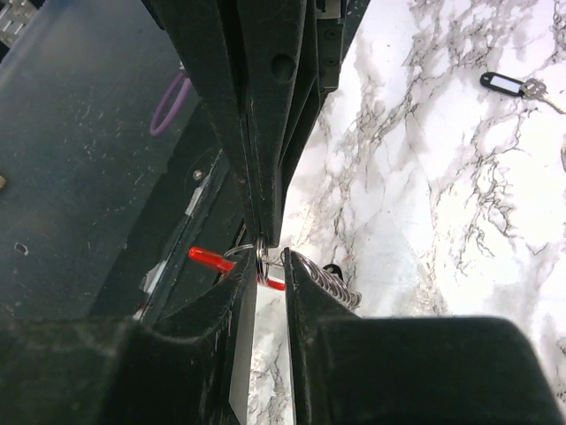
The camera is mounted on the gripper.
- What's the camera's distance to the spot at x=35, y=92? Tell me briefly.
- 52.3 cm.
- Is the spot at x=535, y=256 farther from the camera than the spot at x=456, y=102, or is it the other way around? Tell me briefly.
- The spot at x=456, y=102 is the farther one.
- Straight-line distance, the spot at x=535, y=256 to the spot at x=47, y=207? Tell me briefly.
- I get 55.8 cm.
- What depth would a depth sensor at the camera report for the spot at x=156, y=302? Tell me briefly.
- The depth is 37.6 cm.
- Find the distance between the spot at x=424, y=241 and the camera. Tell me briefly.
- Maybe 34.2 cm.
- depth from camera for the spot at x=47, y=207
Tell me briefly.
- Its depth is about 44.6 cm.
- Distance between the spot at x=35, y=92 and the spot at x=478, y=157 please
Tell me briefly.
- About 61.7 cm.
